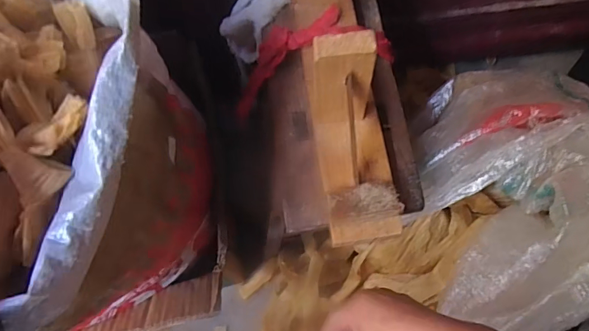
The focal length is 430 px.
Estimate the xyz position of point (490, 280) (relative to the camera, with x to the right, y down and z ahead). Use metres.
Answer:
(0.198, 0.116, 0.417)

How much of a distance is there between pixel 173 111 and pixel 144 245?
107mm

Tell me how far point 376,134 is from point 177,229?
7.63 inches

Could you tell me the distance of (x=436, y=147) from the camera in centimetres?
42.5

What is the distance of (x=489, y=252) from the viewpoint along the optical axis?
43.0 cm

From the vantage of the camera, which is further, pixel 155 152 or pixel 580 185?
pixel 580 185

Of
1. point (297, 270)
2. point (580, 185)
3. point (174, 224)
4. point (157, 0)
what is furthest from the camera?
point (297, 270)

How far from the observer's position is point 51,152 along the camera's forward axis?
23.3cm

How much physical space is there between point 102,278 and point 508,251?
0.366 meters

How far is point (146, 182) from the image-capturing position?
302mm

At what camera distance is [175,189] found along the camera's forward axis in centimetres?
34.7

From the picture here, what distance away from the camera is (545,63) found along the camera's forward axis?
85.1 cm

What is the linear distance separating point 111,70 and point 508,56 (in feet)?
2.747

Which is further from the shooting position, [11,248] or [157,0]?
[157,0]

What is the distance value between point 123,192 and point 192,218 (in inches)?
5.24

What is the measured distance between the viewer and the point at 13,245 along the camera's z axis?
244 mm

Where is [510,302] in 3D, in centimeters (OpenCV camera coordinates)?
(21.1, 13.4, 40.3)

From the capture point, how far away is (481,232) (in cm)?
45.4

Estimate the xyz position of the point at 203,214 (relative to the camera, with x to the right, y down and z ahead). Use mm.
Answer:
(-91, 50, 440)

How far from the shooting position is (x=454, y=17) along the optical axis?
73.0cm

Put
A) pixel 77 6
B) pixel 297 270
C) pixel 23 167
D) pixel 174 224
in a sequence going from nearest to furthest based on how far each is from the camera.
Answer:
pixel 23 167, pixel 77 6, pixel 174 224, pixel 297 270

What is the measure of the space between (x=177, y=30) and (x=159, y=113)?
0.929 feet

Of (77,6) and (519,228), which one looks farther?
(519,228)
